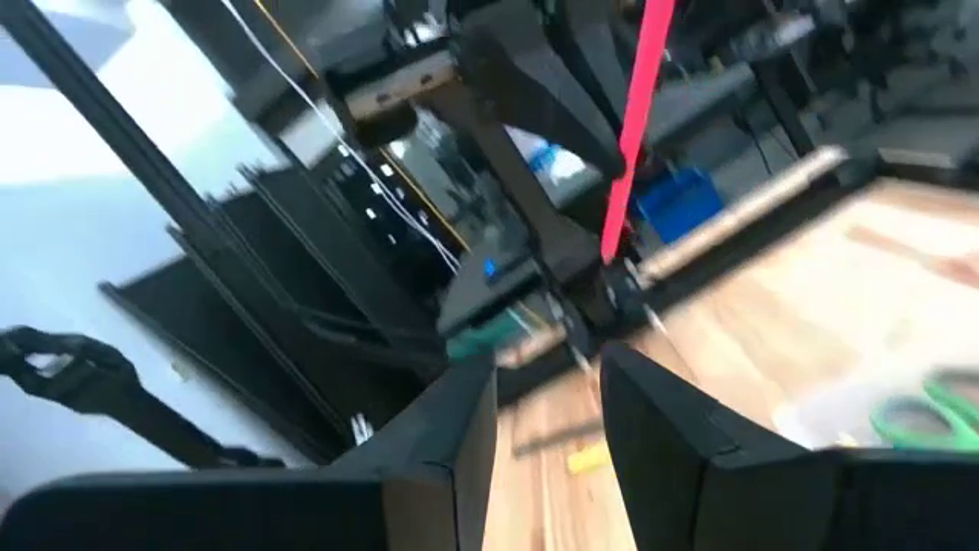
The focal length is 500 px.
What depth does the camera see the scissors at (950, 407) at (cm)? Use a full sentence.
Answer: In camera coordinates, the scissors at (950, 407) has a depth of 29.6 cm.
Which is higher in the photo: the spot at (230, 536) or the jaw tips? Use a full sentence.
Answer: The jaw tips are higher in the photo.
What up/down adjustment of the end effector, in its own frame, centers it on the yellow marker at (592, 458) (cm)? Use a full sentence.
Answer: Looking through the wrist camera, the vertical separation between the gripper's forward line and the yellow marker at (592, 458) is 28.3 cm down.
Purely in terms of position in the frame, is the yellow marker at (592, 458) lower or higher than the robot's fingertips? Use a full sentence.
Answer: The yellow marker at (592, 458) is lower in the frame.
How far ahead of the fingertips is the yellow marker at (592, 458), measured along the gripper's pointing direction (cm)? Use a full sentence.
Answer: Only counting the approach direction, the yellow marker at (592, 458) is forward of the fingertip plane by 29.3 cm.
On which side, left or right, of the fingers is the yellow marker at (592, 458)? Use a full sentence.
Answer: Compared with the jaws, the yellow marker at (592, 458) is off to the right.
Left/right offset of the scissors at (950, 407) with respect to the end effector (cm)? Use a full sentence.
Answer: With respect to the gripper tips, the lateral displacement of the scissors at (950, 407) is 26.2 cm right.
